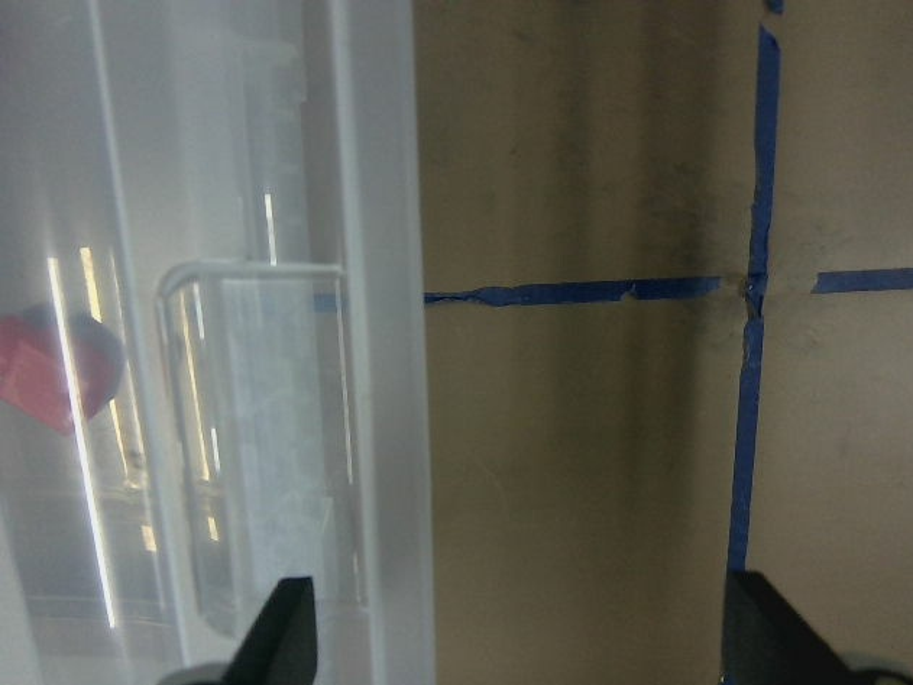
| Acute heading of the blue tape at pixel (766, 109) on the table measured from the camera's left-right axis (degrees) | 87 deg |
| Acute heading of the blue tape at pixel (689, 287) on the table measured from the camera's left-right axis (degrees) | 3 deg |
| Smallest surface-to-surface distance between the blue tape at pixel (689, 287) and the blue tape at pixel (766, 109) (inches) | 0.4 inches |
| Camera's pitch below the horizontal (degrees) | 75 deg |
